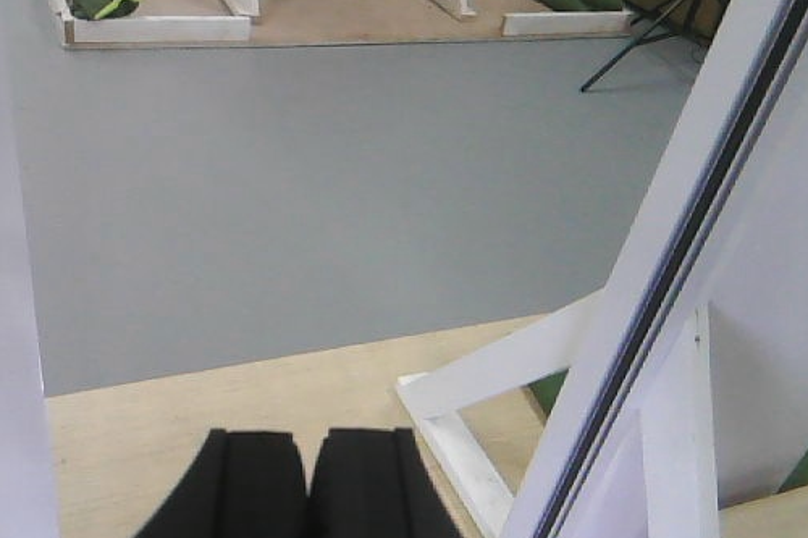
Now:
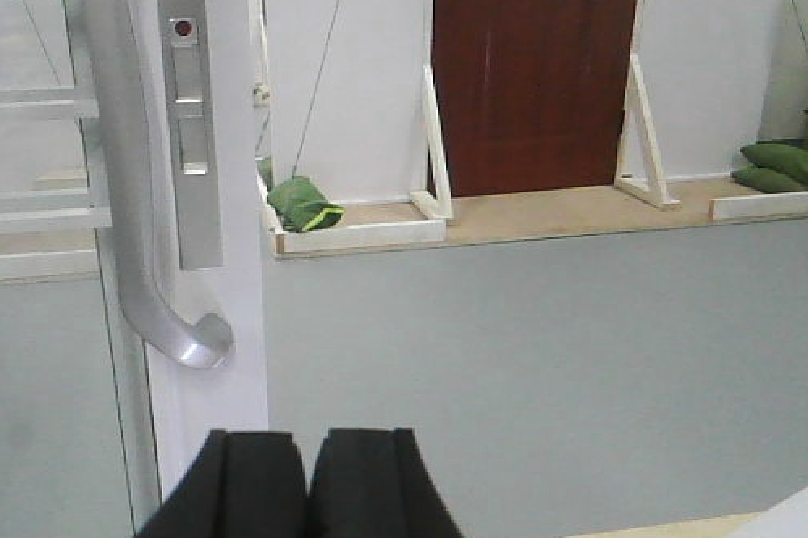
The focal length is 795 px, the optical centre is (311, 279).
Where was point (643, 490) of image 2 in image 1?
[411, 302]
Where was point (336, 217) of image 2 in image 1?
[132, 5]
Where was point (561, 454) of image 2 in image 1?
[344, 270]
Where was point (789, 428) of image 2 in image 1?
[538, 245]
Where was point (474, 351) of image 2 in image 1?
[271, 164]
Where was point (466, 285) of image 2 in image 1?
[267, 92]
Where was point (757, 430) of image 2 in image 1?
[511, 246]
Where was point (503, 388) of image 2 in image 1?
[296, 204]
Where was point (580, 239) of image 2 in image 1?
[382, 48]
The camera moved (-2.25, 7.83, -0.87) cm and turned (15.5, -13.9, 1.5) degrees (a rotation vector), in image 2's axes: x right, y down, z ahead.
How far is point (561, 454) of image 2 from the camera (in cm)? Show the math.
Match in image 1: (344, 270)
Lens distortion: small
With the camera's turn undone = (344, 270) rotated by (-15.5, 13.9, -1.5) degrees = (552, 492)
Parallax in y = 492 - 454 = 38 px
Pixels from centre = 492 - 279 = 213 px
Depth = (focal length × move down - pixels from centre × move ahead) / parallax = (795 × 7.83 - 213 × (-0.87)) / 38 = (6224.85 - (-185.31)) / 38 = 6410.16 / 38 = 168.7 cm
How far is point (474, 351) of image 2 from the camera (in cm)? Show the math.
Match in image 1: (271, 164)
Lens distortion: small
With the camera's turn undone = (271, 164) rotated by (-15.5, 13.9, -1.5) degrees = (467, 380)
Parallax in y = 380 - 351 = 29 px
Pixels from centre = 380 - 279 = 101 px
Depth = (focal length × move down - pixels from centre × move ahead) / parallax = (795 × 7.83 - 101 × (-0.87)) / 29 = (6224.85 - (-87.87)) / 29 = 6312.72 / 29 = 217.7 cm
